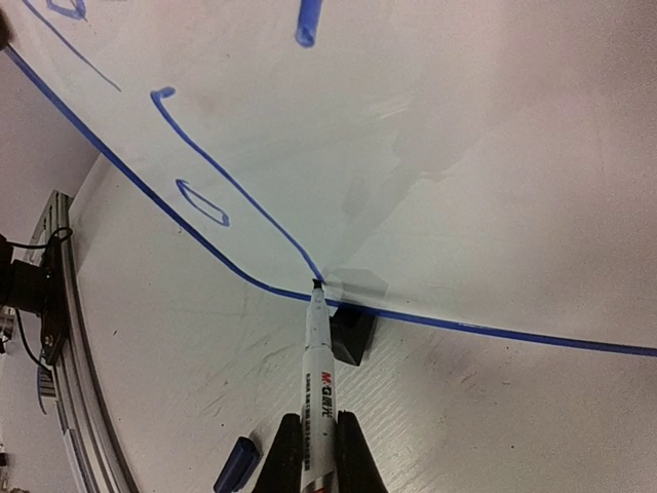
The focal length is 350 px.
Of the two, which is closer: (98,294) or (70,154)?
(98,294)

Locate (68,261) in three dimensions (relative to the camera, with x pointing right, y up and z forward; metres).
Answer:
(-0.339, -0.016, 0.392)

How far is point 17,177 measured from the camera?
423 millimetres

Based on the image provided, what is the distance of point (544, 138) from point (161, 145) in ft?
0.320

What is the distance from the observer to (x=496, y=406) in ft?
0.399

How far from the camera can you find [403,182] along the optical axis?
0.073 m

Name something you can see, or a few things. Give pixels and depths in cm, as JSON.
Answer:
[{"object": "marker", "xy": [316, 359], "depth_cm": 10.8}]

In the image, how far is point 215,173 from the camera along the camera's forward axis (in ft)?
0.325

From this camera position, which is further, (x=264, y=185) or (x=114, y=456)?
(x=114, y=456)

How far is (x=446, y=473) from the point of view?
12.2 cm

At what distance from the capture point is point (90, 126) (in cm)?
10.0

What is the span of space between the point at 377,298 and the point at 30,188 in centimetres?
60.8

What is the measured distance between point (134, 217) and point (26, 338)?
29.7cm

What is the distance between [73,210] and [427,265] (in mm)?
561

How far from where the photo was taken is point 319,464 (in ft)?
0.261

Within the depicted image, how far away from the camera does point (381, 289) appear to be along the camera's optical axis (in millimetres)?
127

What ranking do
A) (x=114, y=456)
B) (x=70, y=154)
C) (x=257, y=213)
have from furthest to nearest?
(x=70, y=154)
(x=114, y=456)
(x=257, y=213)

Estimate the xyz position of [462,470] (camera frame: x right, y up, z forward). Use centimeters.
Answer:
(5.8, -9.1, 11.9)
